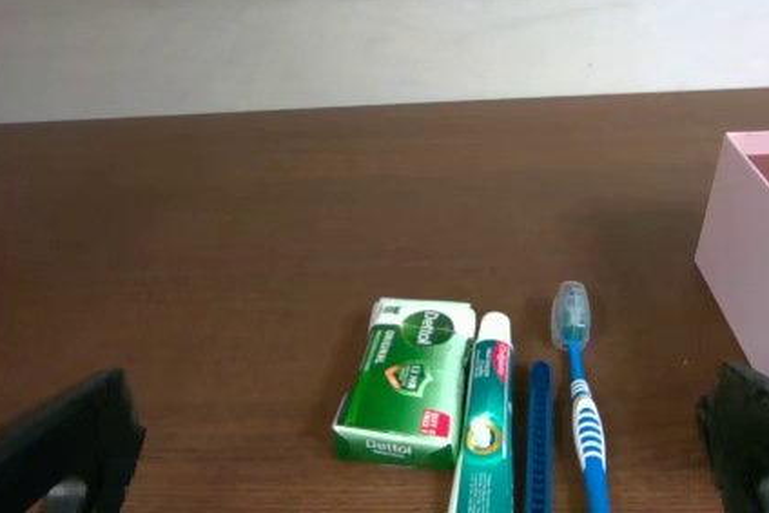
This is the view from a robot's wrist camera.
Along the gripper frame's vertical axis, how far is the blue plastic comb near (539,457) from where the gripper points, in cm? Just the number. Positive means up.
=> -15.4
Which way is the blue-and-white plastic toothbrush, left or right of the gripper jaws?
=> right
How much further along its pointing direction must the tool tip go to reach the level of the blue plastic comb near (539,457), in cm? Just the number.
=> 11.4
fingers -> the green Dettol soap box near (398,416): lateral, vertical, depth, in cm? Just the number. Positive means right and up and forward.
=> -1.2, -13.6, 12.1
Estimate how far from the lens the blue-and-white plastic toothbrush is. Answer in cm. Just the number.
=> 32.5
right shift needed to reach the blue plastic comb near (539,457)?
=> Yep.
